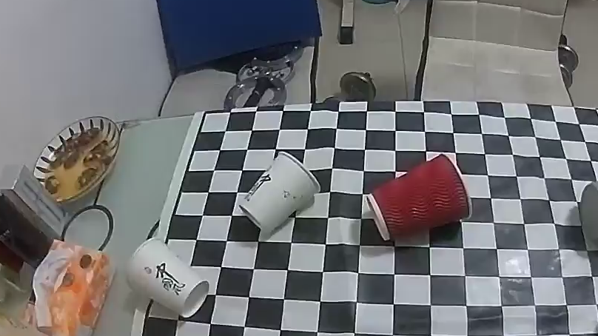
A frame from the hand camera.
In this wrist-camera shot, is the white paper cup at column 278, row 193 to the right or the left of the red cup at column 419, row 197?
left
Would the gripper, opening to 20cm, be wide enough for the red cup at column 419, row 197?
yes
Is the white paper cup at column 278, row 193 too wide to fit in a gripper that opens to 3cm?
yes
